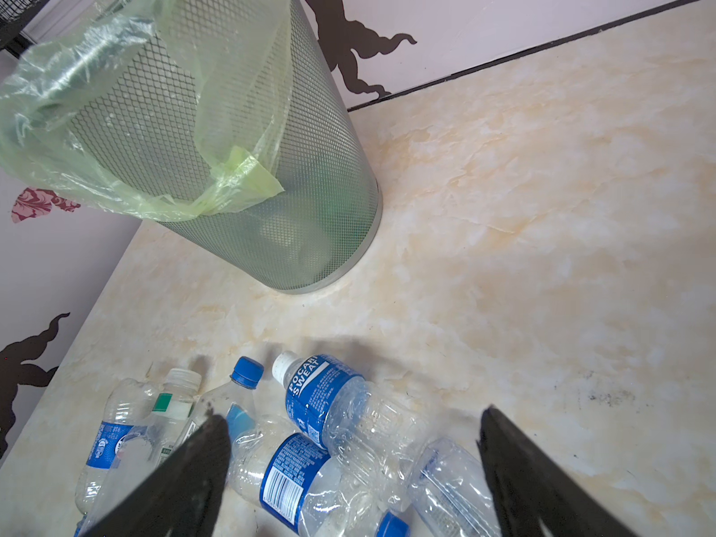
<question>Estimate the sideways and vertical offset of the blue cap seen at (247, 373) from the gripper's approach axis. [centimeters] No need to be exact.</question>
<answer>11 left, 16 down</answer>
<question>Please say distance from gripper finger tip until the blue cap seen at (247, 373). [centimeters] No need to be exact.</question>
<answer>26</answer>
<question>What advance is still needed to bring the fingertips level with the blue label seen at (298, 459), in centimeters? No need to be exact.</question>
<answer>9</answer>
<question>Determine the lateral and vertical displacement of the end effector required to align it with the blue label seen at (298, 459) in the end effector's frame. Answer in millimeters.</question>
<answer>42 left, 162 down</answer>
